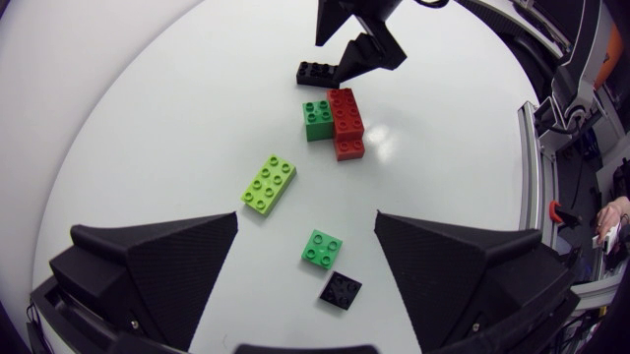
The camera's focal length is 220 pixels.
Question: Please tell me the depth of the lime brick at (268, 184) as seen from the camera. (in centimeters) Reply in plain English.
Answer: From the lens, the lime brick at (268, 184) is about 23.6 centimeters away.

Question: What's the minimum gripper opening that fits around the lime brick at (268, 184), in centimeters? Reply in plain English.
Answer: Side to side, the width of the lime brick at (268, 184) is about 3.4 centimeters.

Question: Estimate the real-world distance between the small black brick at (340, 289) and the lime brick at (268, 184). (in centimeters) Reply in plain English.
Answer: Measured point to point, the small black brick at (340, 289) and the lime brick at (268, 184) are 13.2 centimeters apart.

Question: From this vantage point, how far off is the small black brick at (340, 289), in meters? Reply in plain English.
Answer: The camera sees the small black brick at (340, 289) at a depth of 0.188 meters.

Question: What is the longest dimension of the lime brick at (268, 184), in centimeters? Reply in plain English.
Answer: The physical length of the lime brick at (268, 184) comes to roughly 6.2 centimeters.

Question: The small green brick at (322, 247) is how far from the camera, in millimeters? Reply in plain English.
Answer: The camera is separated from the small green brick at (322, 247) by 207 millimeters.

